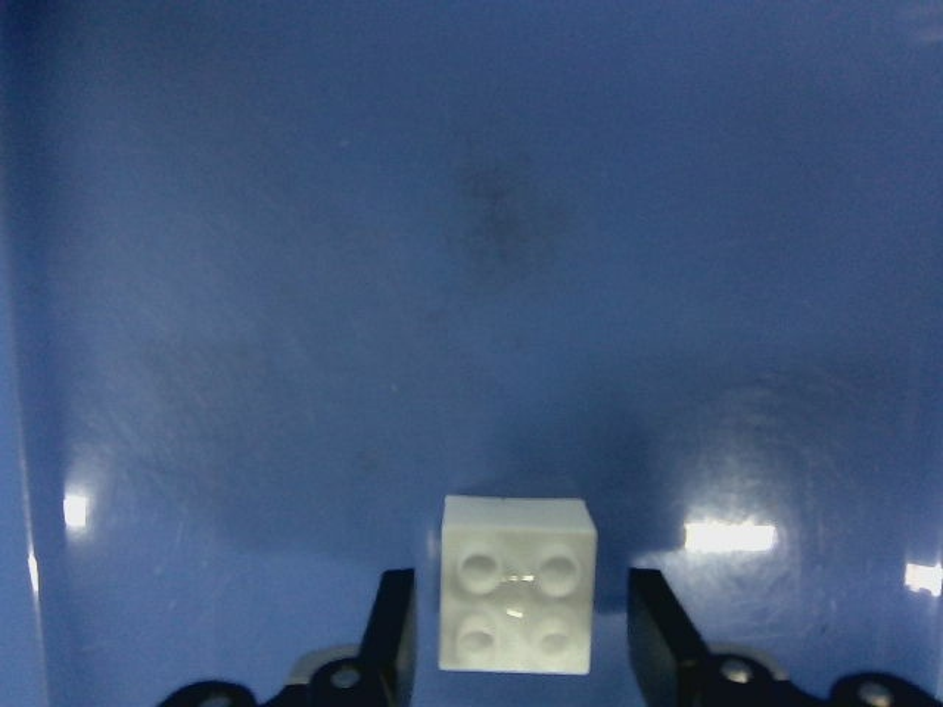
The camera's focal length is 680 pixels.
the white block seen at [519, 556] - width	0.032 m.
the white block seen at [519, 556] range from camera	0.143 m.
